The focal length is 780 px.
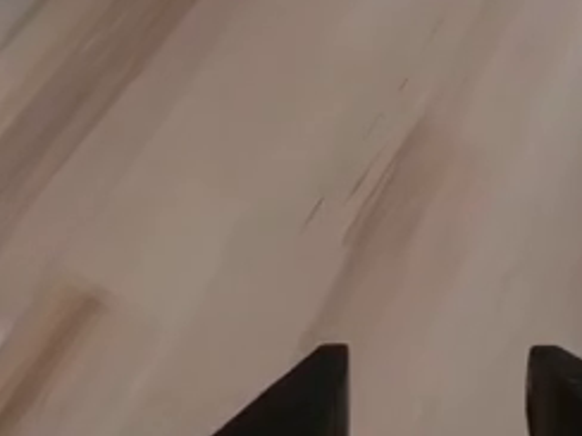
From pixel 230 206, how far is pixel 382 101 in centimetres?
8.6

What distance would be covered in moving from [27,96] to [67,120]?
18mm

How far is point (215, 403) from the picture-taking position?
286 mm

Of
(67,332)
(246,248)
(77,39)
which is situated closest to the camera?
(67,332)

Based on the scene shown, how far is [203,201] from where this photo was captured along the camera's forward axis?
1.033ft

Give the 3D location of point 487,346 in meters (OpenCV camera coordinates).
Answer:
(0.081, 0.053, 0.311)

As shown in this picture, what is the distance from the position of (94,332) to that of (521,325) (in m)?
0.170

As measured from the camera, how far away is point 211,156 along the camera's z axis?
1.061 ft

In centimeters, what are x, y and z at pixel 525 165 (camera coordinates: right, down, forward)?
(10.8, -2.4, 34.6)

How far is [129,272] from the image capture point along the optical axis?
11.80 inches

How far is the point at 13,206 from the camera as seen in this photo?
30.3cm

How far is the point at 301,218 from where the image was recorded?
319 millimetres

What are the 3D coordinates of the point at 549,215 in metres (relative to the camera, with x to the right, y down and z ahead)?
(0.117, -0.001, 0.339)

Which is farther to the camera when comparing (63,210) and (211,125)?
(211,125)

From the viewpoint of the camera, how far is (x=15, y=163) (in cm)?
30.9

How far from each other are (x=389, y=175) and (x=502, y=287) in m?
0.068

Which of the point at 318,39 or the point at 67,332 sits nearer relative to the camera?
the point at 67,332

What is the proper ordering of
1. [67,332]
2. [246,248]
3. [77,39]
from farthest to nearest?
[77,39] > [246,248] > [67,332]

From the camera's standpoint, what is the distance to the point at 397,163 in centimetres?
33.6

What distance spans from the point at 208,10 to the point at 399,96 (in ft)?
0.302

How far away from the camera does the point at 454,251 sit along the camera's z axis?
0.324 meters

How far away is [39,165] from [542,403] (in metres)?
0.253
